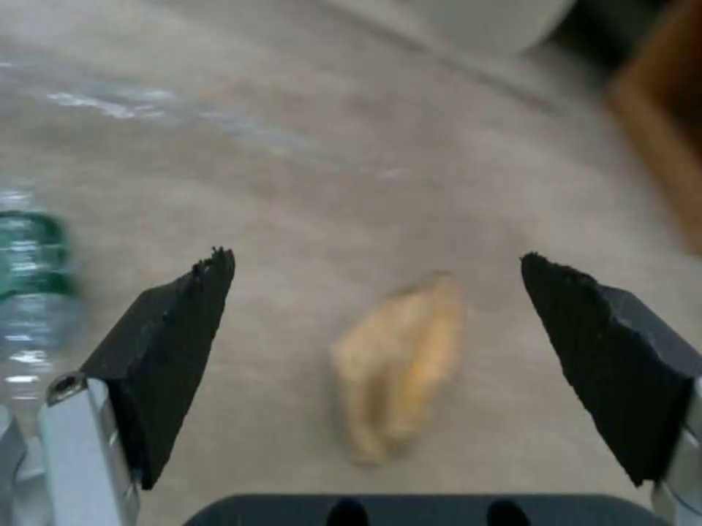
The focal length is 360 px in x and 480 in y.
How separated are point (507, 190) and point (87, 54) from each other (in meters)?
0.643

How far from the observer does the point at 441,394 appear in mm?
393

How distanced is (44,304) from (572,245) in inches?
27.86

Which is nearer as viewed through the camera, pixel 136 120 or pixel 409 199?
pixel 136 120

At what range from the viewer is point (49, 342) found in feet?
0.906

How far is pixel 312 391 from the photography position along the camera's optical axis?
0.346 metres

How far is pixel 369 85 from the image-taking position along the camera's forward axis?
63.9cm

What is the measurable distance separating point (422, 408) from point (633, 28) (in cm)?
145.1

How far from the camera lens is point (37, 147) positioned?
1.204 ft

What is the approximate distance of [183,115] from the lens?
455 mm

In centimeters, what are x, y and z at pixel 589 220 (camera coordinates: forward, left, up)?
(68.0, -45.3, 6.3)

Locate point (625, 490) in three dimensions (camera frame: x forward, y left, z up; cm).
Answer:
(40.4, -31.0, -19.3)

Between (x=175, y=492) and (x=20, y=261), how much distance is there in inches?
6.47

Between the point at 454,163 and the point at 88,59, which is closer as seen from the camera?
the point at 88,59

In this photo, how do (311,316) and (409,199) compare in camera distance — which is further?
(409,199)

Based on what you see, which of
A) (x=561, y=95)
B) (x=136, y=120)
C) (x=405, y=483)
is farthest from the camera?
(x=561, y=95)

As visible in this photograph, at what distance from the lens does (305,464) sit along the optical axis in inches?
12.33

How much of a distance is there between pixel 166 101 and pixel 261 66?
6.26 inches

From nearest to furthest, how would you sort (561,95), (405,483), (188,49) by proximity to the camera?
(405,483)
(188,49)
(561,95)

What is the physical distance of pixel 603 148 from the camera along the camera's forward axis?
86.0 centimetres

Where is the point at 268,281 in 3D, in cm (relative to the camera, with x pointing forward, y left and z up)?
(38.6, 9.1, -1.4)

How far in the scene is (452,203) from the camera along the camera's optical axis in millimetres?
561

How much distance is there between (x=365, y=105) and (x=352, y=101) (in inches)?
0.93
